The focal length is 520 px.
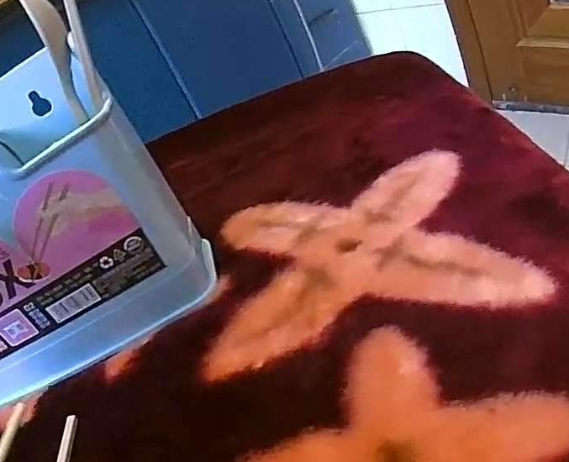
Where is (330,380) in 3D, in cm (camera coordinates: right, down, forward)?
(1.7, 5.0, 17.2)

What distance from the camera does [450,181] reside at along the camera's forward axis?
0.254 metres

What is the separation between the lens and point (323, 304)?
210mm

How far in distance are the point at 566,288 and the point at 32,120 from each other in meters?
0.253

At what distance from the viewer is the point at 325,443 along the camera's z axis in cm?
15.0

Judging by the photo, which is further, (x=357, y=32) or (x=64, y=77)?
(x=357, y=32)

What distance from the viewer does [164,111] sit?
96.6 centimetres

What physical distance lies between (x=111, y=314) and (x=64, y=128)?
10.1 cm

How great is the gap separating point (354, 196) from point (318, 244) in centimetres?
4.1

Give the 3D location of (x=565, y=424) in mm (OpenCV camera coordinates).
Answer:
(83, 49, 126)

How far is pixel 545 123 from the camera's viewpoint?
4.386ft

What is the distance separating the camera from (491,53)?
1.373m

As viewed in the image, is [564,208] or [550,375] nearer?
[550,375]

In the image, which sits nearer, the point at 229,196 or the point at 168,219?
the point at 168,219

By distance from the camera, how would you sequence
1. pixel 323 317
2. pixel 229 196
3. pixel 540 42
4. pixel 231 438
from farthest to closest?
pixel 540 42, pixel 229 196, pixel 323 317, pixel 231 438

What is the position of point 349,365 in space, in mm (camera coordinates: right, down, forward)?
(23, 46, 175)

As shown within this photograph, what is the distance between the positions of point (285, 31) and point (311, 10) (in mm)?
147

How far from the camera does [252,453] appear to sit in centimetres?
15.6

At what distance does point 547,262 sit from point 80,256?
0.198 meters

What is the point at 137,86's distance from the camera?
35.97 inches

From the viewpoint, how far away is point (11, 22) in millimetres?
704

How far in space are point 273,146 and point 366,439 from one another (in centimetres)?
25.3

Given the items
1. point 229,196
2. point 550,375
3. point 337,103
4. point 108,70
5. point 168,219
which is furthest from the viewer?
point 108,70
